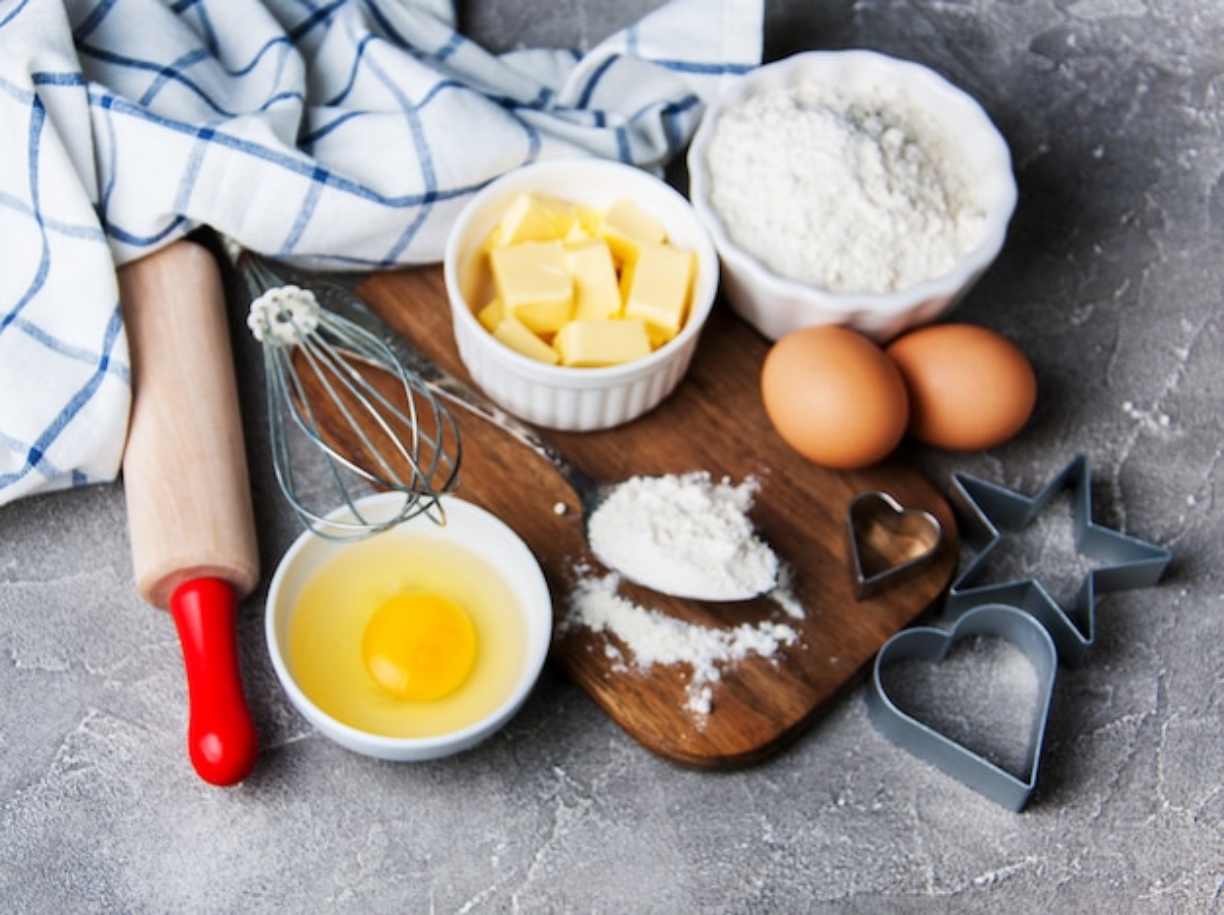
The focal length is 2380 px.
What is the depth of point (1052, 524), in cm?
87.1
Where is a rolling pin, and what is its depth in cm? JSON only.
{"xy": [190, 491], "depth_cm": 82.3}
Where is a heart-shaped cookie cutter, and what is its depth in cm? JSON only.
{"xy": [945, 743], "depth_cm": 79.9}
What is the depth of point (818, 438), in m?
0.838
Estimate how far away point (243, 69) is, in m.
0.916
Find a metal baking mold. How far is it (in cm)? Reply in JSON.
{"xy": [1031, 593], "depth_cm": 83.7}
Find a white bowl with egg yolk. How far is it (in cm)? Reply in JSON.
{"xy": [411, 630], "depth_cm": 79.0}
